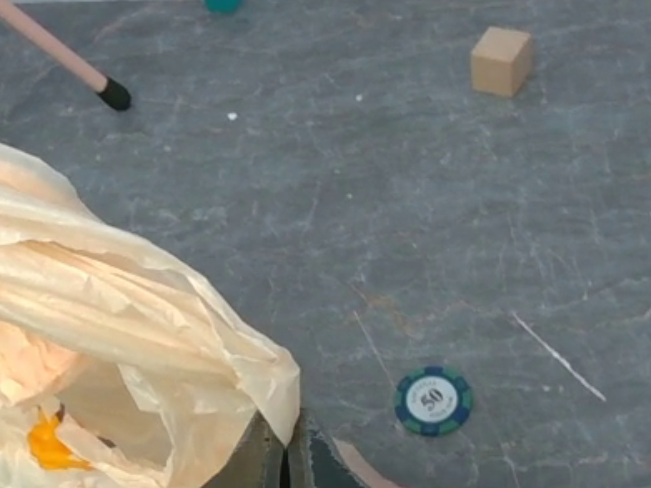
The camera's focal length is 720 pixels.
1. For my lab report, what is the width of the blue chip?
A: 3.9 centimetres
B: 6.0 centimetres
A
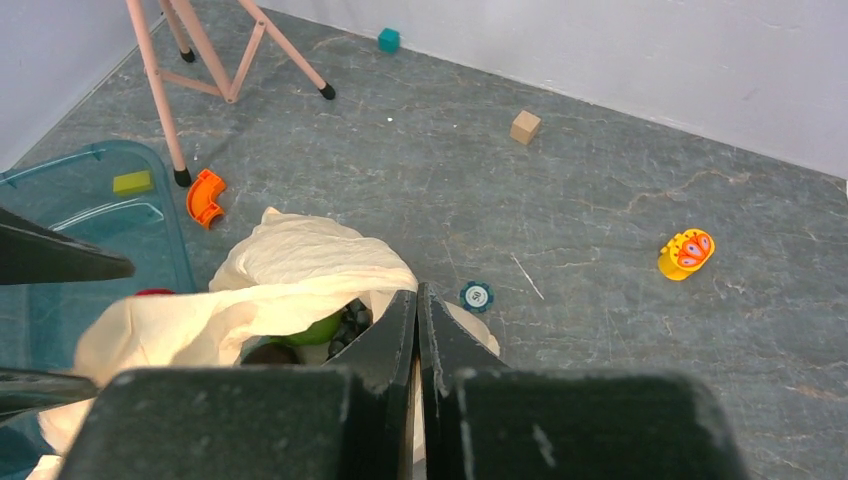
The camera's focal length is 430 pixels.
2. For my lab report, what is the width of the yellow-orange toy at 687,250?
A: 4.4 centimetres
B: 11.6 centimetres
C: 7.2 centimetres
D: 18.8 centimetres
A
